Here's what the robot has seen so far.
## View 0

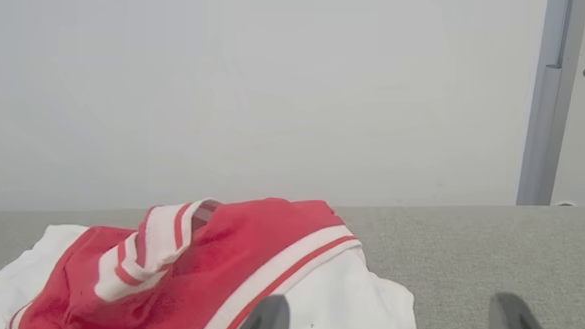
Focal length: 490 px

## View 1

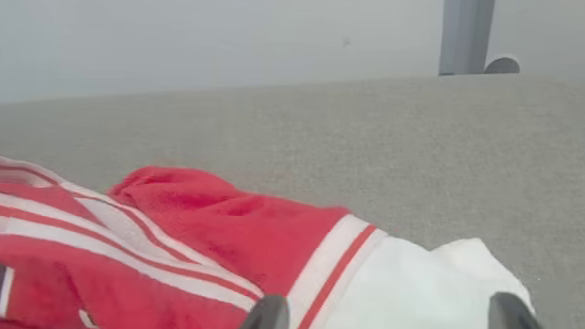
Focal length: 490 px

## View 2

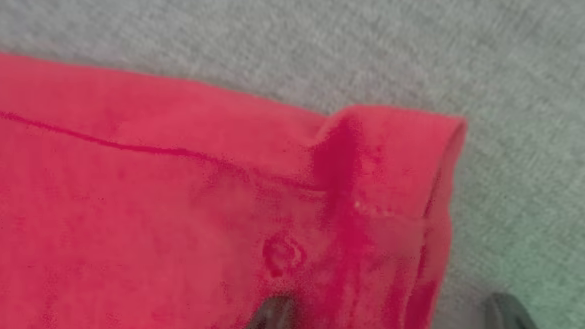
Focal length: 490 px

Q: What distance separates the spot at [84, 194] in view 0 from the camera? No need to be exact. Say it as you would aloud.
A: Twenty-six inches
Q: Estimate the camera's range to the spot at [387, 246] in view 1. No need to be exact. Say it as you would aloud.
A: Seven inches
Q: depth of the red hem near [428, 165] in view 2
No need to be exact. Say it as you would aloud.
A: Four inches
